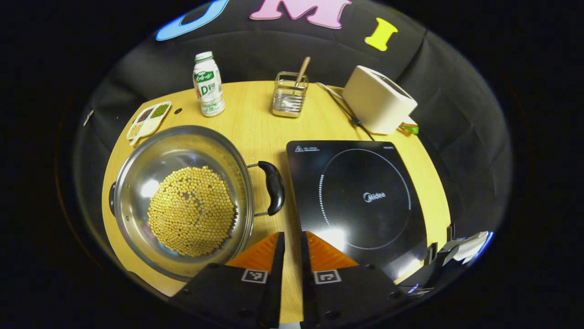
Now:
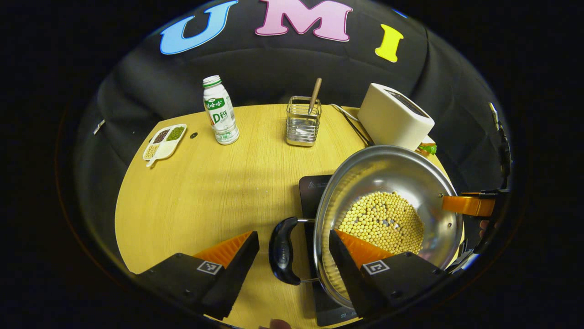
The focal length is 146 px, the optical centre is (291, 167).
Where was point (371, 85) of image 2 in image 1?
[358, 67]
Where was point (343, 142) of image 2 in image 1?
[327, 115]
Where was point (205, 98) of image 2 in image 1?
[195, 71]
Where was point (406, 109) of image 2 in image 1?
[391, 89]
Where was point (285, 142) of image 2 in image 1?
[271, 113]
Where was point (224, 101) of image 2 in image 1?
[213, 74]
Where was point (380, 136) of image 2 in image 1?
[363, 112]
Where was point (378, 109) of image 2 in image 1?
[362, 89]
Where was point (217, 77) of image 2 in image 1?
[209, 53]
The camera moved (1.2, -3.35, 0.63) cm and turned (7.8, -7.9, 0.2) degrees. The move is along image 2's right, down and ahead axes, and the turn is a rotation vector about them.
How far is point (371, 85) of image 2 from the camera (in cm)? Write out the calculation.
Match in image 1: (358, 67)
Lens distortion: too large to triangulate
Depth by eye ≈ 32.3 cm
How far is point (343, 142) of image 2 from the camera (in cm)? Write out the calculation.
Match in image 1: (327, 115)
Lens distortion: too large to triangulate
Depth by eye ≈ 36.8 cm
